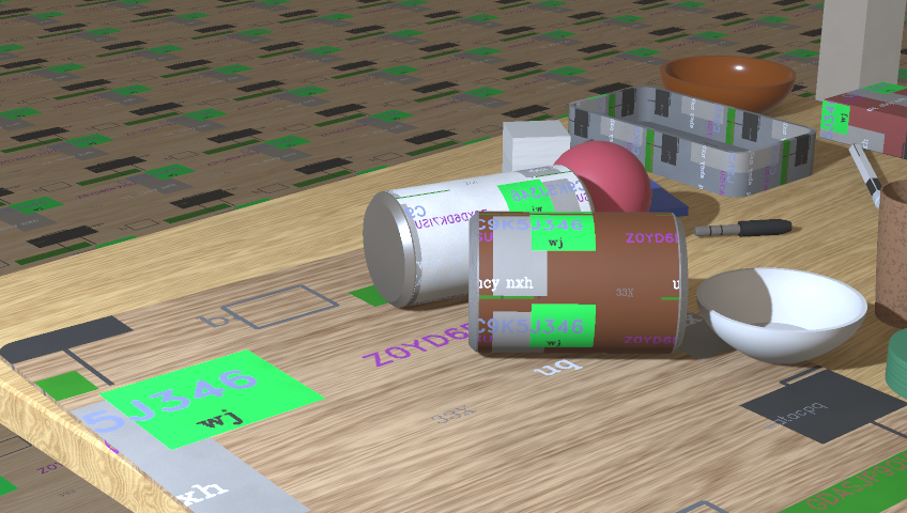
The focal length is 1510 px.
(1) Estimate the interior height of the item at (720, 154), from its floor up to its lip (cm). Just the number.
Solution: 2.8
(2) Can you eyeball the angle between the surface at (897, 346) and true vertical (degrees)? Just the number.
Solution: 89
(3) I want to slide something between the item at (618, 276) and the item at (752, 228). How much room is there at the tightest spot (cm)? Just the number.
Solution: 14.4
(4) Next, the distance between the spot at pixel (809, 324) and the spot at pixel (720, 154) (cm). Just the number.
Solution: 25.0
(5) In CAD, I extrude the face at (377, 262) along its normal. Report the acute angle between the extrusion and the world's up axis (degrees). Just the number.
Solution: 90
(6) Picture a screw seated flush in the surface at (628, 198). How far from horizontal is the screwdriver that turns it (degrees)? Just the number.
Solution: 13
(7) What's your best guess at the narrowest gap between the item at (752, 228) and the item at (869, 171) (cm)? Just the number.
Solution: 8.1
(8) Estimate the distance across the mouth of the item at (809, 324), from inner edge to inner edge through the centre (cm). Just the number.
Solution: 8.3
